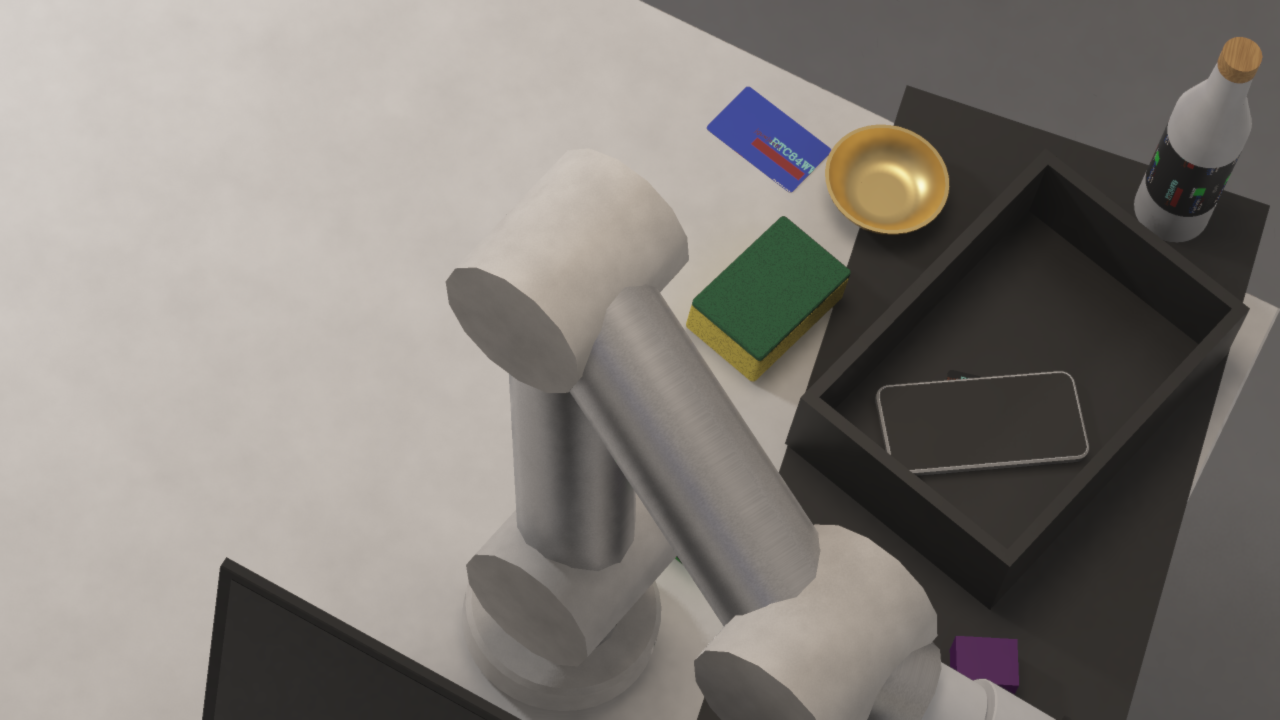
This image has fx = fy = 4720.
Q1. Estimate the distance between the camera and the bottle located at column 1199, row 147.
A1. 3.56 m.

Q2. Estimate the distance between the camera and the spot at pixel column 1175, row 255.
A2. 3.59 m.

Q3. Estimate the distance between the camera and the sponge located at column 767, row 298.
A3. 3.56 m.

Q4. Estimate the distance between the camera and the bowl located at column 886, row 179.
A4. 3.67 m.

